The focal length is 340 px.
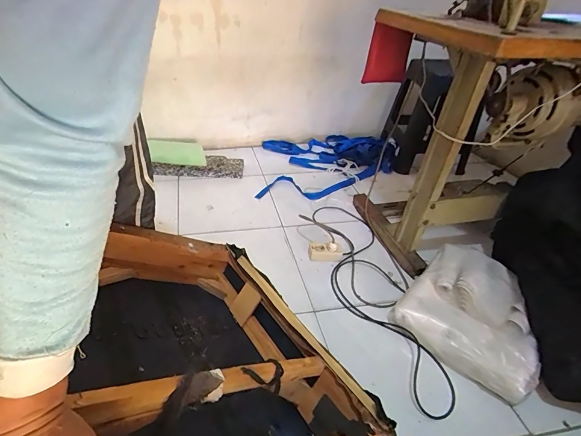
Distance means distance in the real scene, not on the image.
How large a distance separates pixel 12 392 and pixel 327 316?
33.84 inches

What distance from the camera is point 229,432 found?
23.55 inches

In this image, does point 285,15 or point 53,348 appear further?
point 285,15

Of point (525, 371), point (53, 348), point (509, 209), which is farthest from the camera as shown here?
point (509, 209)

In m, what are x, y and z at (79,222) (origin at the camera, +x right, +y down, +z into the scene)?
(-0.156, 0.003, 0.238)

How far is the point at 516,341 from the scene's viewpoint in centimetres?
92.6

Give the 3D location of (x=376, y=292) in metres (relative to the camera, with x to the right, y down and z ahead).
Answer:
(0.263, 0.232, 1.102)

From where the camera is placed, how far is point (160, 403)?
42.0 cm

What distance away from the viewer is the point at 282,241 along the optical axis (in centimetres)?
123.3

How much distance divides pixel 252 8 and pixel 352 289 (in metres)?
1.181

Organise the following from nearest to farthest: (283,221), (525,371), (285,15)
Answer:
(525,371), (283,221), (285,15)

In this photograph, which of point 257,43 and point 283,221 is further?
point 257,43

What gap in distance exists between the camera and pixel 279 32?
1.511 metres

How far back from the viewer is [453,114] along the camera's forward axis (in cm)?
92.3

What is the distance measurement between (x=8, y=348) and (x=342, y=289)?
956 mm

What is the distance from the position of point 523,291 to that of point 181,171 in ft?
4.263

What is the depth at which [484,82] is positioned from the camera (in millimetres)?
803

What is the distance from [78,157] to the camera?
223mm

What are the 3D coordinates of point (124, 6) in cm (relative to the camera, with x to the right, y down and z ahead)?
(-9.5, -12.1, 18.5)

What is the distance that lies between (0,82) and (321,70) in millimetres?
1675

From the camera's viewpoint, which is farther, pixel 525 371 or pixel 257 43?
pixel 257 43

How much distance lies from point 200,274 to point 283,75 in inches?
45.19

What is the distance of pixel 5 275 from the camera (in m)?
0.229
